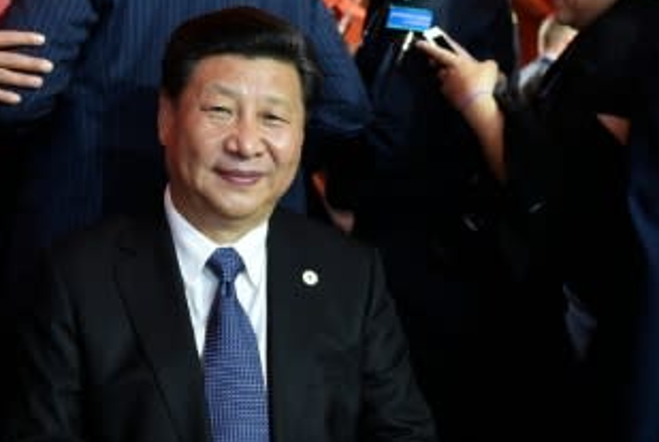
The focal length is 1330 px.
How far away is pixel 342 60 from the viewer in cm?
253

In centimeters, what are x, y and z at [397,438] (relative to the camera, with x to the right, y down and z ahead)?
(10, 33, 209)

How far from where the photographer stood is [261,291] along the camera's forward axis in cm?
206

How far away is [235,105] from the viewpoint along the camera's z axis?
203 centimetres

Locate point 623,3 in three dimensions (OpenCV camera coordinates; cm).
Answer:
(56, -42, 263)

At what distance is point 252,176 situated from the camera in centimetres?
201

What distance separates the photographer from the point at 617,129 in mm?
2512

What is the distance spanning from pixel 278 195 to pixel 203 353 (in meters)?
0.27

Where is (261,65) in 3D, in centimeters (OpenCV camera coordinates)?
(-11, -24, 205)

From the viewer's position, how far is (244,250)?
2.07m

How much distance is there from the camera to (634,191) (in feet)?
7.18

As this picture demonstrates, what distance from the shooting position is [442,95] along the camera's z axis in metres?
2.70

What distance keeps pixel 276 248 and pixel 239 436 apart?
31 cm

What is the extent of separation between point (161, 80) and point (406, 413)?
0.69 m

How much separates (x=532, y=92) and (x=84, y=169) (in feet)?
3.55

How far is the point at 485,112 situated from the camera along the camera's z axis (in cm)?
254

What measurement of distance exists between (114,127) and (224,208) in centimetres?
45

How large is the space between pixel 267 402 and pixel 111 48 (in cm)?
74
